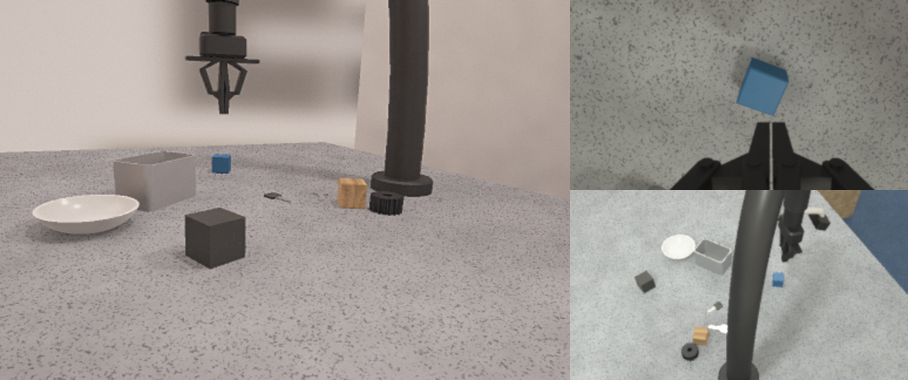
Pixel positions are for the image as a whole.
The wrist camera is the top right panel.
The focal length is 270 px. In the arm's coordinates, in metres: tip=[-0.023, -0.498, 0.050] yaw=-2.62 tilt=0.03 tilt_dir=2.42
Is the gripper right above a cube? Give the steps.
Cube: pixel (763, 87)
Where the gripper would land: (769, 84)
Error right in the picture: about -0.005 m
Error up in the picture: about -0.002 m
Picture right, in the arm's axes = (cos(yaw), sin(yaw)) = (cos(-2.62), sin(-2.62)) = (-0.867, -0.498)
Picture up, in the arm's axes = (-sin(yaw), cos(yaw)) = (0.498, -0.867)
Move = error right * picture right + error up * picture up = -0.005 * (-0.867, -0.498) + (-0.002) * (0.498, -0.867) = (0.003, 0.004) m
Goal = tip + move = (-0.023, -0.498) + (0.003, 0.004) = (-0.020, -0.494) m
Distance to move = sqrt(0.003^2 + 0.004^2) = 0.005 m
Lined up (within 0.02 m)? 0.005 < 0.02, so yes
